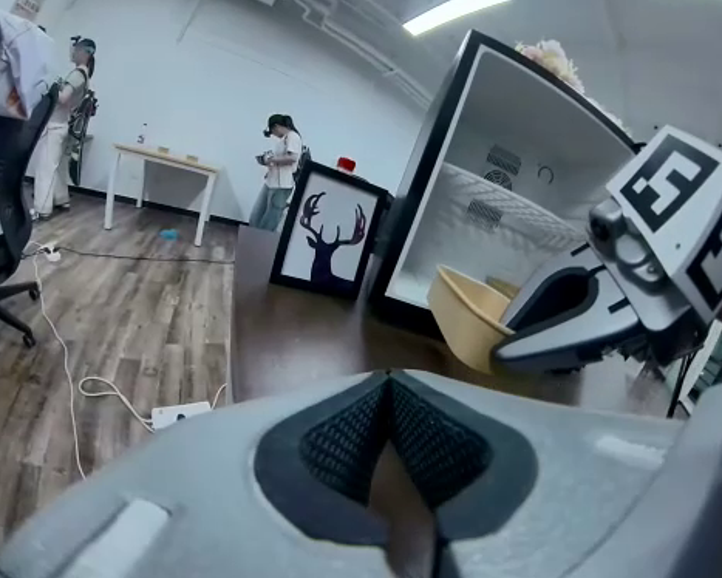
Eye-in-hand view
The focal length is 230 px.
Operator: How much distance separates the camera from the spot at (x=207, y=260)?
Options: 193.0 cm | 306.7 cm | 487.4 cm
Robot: 193.0 cm
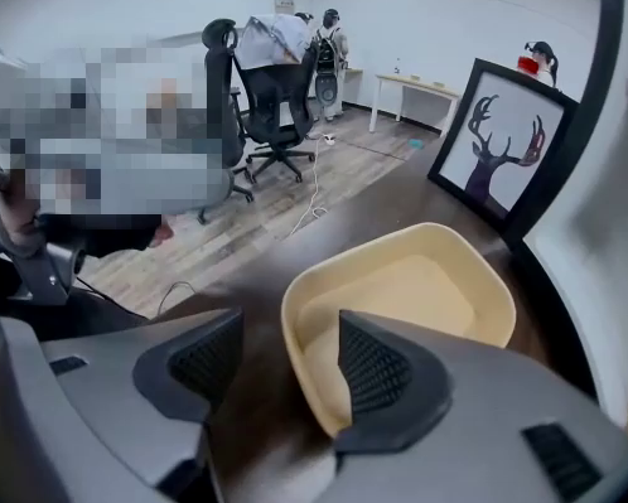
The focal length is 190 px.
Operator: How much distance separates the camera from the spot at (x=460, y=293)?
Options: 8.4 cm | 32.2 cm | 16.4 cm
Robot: 16.4 cm
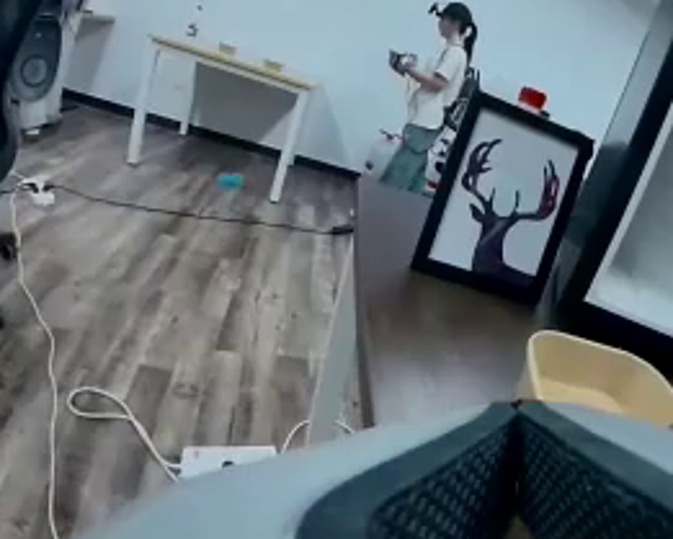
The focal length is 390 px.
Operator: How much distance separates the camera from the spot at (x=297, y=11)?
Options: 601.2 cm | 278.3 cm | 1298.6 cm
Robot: 278.3 cm
